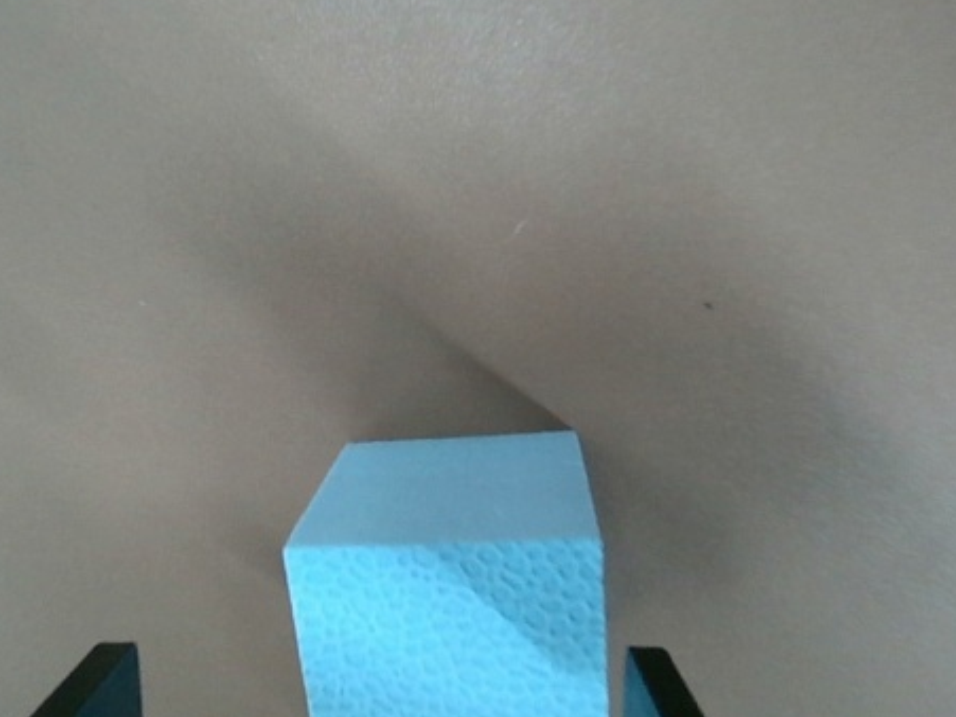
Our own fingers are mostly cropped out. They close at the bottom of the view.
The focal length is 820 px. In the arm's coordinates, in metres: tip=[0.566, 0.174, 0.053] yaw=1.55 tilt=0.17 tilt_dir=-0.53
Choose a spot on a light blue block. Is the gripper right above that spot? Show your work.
Light blue block: pixel (441, 558)
Spot straight below the gripper: (380, 693)
Gap right in the picture ~ 0.012 m
Gap up in the picture ~ 0.031 m
Picture right, in the arm's axes = (cos(yaw), sin(yaw)) = (cos(1.55), sin(1.55)) = (0.021, 1.000)
Picture up, in the arm's axes = (-sin(yaw), cos(yaw)) = (-1.000, 0.021)
Move = gap right * picture right + gap up * picture up = 0.012 * (0.021, 1.000) + 0.031 * (-1.000, 0.021) = (-0.031, 0.013) m
Goal = tip + move = (0.566, 0.174) + (-0.031, 0.013) = (0.535, 0.187) m
Length of the move = sqrt((-0.031)**2 + 0.013**2) = 0.034 m
Lined up (within 0.02 m)? 0.034 >= 0.02, so no
